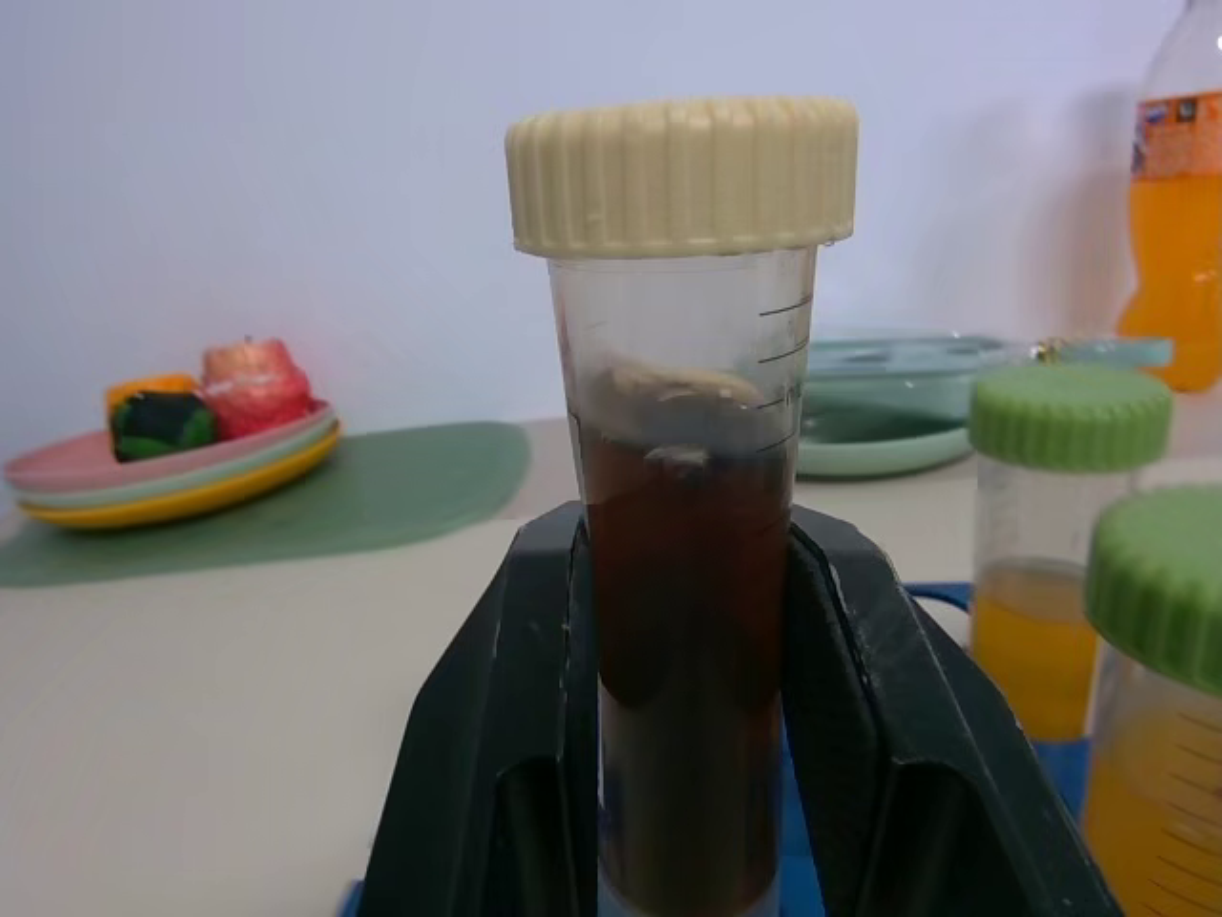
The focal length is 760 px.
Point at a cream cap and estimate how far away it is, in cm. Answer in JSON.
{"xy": [701, 176], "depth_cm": 6.2}
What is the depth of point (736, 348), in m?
0.071
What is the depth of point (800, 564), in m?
0.079
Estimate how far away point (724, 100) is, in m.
0.062
